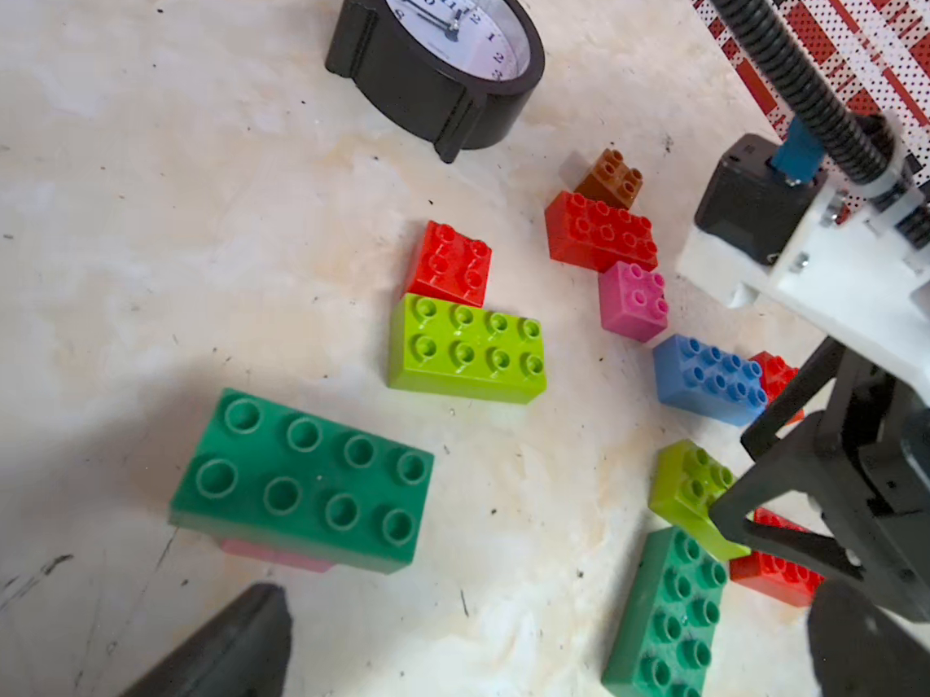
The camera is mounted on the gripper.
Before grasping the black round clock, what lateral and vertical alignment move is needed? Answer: Slide 0.050 m left and 0.053 m up.
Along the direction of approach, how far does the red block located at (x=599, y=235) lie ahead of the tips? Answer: It's 0.219 m.
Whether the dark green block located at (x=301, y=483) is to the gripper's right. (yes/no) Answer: no
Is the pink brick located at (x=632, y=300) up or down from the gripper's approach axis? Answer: To aim directly at the pink brick located at (x=632, y=300), the end effector must shift, in its own frame, down.
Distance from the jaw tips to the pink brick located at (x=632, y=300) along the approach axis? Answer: About 0.195 m, forward only.
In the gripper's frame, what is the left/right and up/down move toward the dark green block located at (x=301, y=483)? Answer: The gripper should go 0.067 m left and 0.022 m down.
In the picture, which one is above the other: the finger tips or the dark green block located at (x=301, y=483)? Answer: In the picture, the dark green block located at (x=301, y=483) is above the finger tips.
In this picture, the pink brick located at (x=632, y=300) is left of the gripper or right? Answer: right
